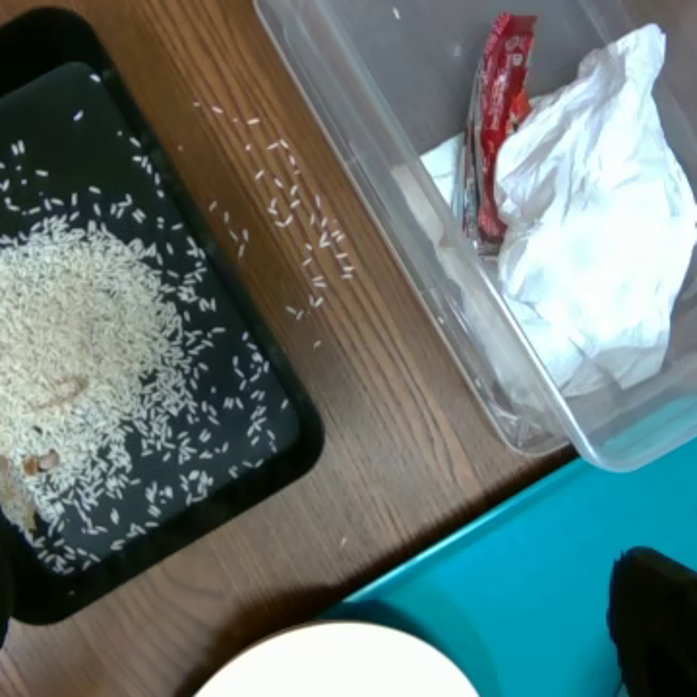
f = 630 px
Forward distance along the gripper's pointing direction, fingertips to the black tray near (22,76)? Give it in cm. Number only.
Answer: 29.7
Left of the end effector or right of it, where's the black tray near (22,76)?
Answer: left
